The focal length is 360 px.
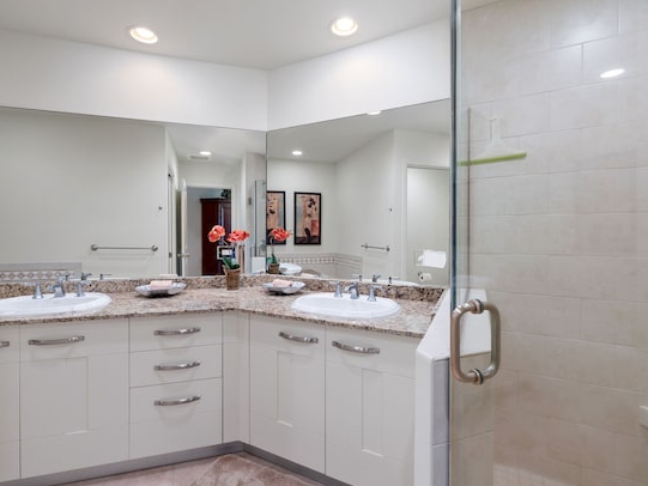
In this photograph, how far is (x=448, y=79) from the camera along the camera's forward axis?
2.01m

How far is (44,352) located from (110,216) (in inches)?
37.3

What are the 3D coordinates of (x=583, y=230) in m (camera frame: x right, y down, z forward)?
(0.79, -0.04, 1.12)

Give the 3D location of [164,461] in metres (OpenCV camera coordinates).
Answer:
(-0.84, 1.16, 1.89)

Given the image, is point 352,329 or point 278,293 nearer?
point 352,329

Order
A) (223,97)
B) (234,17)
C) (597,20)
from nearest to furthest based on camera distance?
(597,20)
(234,17)
(223,97)

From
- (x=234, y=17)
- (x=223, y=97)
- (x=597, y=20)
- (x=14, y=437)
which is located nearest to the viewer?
(x=597, y=20)

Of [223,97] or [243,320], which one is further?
[223,97]

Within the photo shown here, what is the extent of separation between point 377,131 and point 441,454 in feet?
5.74

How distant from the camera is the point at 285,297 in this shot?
2244 millimetres

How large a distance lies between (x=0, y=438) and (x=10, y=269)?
97cm

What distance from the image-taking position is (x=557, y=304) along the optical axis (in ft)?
3.92

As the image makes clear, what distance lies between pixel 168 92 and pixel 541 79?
2165 mm

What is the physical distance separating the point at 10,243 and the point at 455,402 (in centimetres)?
253

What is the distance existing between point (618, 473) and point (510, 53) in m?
1.45

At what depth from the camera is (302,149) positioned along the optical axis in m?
2.48

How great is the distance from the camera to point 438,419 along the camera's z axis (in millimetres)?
1033

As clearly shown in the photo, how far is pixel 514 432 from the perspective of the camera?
118 cm

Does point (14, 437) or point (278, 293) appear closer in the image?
point (14, 437)

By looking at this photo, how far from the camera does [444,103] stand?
203cm

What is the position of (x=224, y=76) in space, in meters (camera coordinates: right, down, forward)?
(-0.70, -1.17, 2.51)

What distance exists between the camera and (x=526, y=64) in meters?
1.33

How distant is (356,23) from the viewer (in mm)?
2044
